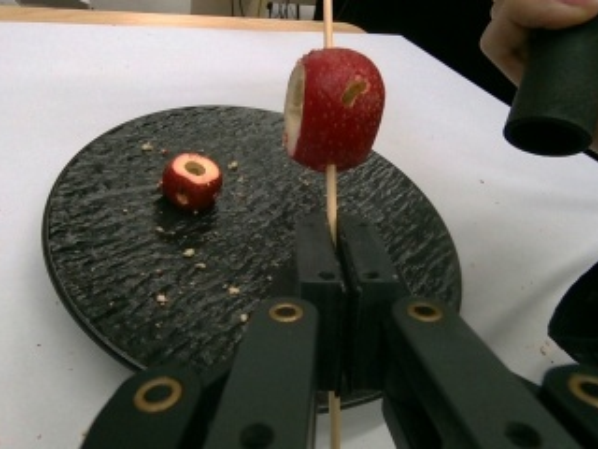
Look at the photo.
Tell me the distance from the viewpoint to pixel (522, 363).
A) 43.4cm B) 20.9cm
B)
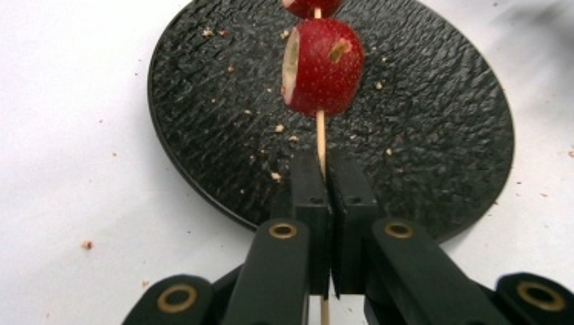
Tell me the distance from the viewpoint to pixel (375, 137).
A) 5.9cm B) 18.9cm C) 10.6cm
B)
